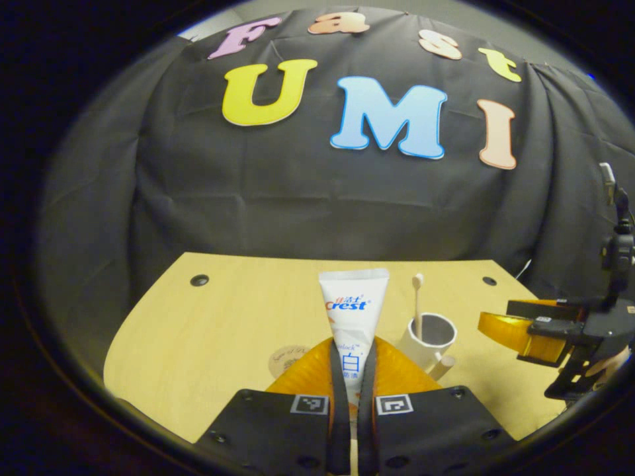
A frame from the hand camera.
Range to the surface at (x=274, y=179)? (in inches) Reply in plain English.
From where the picture was taken, the surface at (x=274, y=179) is about 26.9 inches away.
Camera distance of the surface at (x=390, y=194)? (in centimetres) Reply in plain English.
Seen from the camera, the surface at (x=390, y=194) lies at a depth of 69.1 centimetres.
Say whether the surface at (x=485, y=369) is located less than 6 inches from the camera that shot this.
No
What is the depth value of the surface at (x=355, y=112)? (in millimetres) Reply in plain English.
Seen from the camera, the surface at (x=355, y=112) lies at a depth of 583 millimetres.
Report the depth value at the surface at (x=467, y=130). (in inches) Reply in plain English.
The depth of the surface at (x=467, y=130) is 22.0 inches.
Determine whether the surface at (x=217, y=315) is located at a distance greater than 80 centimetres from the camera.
No
